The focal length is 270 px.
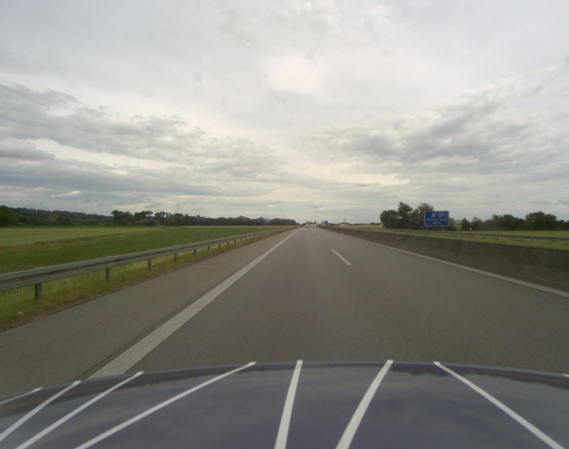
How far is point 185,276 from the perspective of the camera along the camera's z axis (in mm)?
9061

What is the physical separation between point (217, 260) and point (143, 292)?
5.92m

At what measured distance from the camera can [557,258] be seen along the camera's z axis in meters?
5.71

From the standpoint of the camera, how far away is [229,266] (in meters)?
11.0

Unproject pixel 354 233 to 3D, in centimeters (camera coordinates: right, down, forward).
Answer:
(829, 101, 3048)

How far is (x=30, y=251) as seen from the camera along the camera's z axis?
109ft

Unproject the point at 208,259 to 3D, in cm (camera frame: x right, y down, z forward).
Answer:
(-367, 172, 1334)

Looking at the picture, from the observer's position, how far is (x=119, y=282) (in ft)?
25.7

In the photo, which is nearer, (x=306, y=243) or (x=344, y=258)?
(x=344, y=258)

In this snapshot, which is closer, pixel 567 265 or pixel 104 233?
pixel 567 265

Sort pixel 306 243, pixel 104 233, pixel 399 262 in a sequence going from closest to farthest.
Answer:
pixel 399 262 → pixel 306 243 → pixel 104 233

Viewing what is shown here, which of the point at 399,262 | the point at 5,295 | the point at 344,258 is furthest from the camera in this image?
the point at 344,258

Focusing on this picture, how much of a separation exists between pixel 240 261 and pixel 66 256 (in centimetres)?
2642

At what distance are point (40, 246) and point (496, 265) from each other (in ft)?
156

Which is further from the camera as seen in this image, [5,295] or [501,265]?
[501,265]

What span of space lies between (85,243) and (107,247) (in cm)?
889

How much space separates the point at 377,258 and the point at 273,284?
6396mm

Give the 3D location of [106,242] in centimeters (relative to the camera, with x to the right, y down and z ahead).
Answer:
(-3119, 325, 4894)

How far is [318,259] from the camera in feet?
39.8

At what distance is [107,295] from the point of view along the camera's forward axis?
6.67m

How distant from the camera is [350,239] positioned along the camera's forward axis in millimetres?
25714

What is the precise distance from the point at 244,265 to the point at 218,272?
1.57 meters

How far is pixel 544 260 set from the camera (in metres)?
6.06
